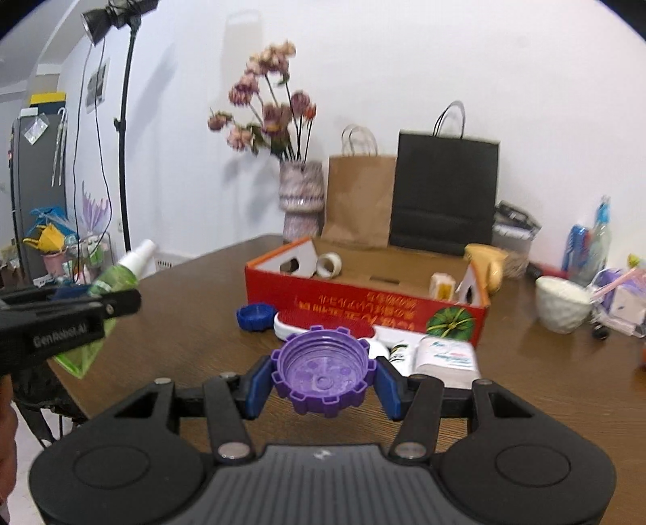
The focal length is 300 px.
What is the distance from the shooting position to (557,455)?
0.04 metres

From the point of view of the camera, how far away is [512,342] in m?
0.37

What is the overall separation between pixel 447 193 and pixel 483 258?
0.650ft

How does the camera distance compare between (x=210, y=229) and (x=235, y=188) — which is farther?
(x=210, y=229)

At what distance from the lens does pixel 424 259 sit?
1.792 ft

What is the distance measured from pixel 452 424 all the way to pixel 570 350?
28.1cm

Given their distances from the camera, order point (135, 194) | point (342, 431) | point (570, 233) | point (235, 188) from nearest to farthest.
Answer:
point (342, 431)
point (570, 233)
point (235, 188)
point (135, 194)

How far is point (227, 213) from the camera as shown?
109.5 cm

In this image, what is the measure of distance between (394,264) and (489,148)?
1.202 ft

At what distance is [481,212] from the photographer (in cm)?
61.7

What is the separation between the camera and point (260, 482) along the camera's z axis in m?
0.05

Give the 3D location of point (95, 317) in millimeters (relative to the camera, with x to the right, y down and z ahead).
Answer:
(-112, 13, 115)

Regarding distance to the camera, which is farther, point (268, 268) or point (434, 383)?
point (268, 268)

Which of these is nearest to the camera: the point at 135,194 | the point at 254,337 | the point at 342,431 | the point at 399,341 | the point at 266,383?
the point at 266,383

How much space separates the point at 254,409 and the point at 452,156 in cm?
70.4

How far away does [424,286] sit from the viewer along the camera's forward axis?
559 millimetres

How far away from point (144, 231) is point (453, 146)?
1479 millimetres

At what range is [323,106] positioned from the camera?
2.616ft

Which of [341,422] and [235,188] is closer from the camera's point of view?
[341,422]

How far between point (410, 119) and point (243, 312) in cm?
68.6

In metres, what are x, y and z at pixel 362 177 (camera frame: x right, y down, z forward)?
(0.104, -0.308, 0.772)

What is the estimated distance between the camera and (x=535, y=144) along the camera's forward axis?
1.902ft

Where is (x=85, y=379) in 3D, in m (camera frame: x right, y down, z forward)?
(-0.282, 0.105, 0.261)
